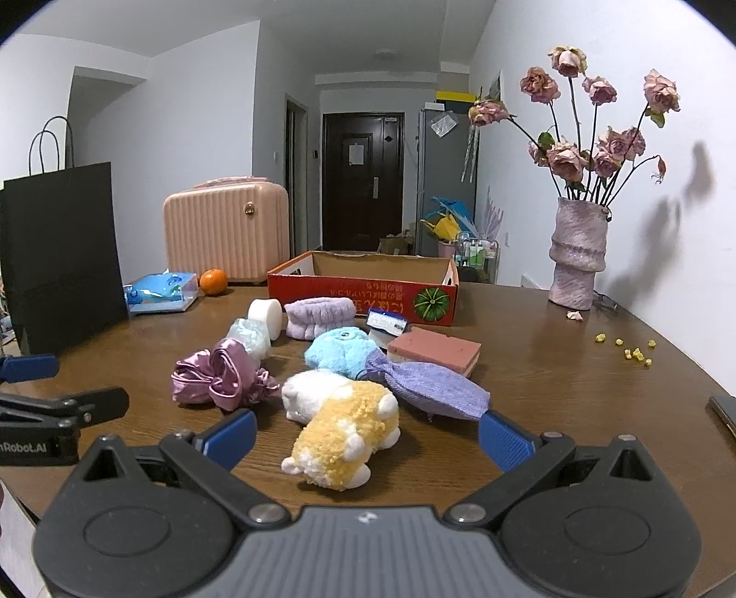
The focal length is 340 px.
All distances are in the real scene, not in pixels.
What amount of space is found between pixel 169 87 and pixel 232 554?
3.834m

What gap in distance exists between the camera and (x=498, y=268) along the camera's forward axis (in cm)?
209.9

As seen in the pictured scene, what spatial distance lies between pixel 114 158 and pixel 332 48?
8.919ft

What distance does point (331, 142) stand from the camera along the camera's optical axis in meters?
4.409

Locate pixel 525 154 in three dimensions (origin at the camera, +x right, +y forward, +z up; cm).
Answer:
(82.1, 149.4, 93.5)

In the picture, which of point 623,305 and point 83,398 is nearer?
point 83,398

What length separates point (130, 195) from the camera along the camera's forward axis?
2734 mm

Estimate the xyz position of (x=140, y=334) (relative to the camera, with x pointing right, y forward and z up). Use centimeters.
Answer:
(-39.9, 50.4, -0.3)

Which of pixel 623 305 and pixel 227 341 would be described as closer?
pixel 227 341

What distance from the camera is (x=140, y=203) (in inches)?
108.76

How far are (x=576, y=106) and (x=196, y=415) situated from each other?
1.385 meters

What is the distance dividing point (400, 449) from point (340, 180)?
16.210 ft

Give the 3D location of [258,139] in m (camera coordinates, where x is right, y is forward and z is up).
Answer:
(-0.990, 2.608, 1.733)

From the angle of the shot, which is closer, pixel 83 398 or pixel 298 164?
pixel 83 398

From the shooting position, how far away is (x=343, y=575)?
0.041 m

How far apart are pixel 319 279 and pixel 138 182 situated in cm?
344.0

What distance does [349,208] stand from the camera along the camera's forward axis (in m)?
4.784

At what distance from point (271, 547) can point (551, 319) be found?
0.662 m

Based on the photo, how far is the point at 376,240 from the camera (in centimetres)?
494.4

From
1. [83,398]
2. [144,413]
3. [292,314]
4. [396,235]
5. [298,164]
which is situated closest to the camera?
[83,398]

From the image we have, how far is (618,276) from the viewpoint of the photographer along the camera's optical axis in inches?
29.02

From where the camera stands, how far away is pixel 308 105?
12.237 feet

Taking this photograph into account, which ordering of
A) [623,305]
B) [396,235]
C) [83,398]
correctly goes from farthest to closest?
[396,235] > [623,305] > [83,398]
